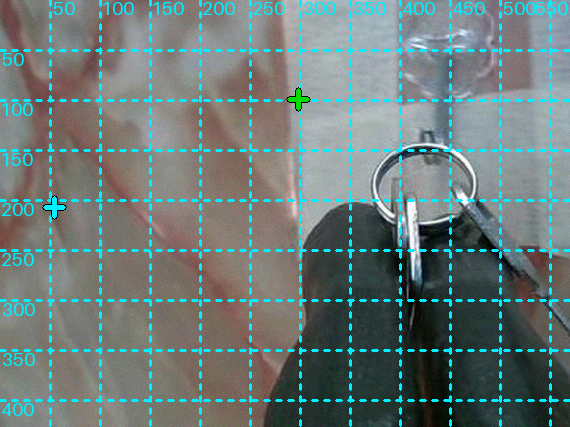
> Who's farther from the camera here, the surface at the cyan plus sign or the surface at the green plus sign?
The more distant is the surface at the cyan plus sign.
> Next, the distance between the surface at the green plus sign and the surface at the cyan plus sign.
Looks like 131 millimeters.
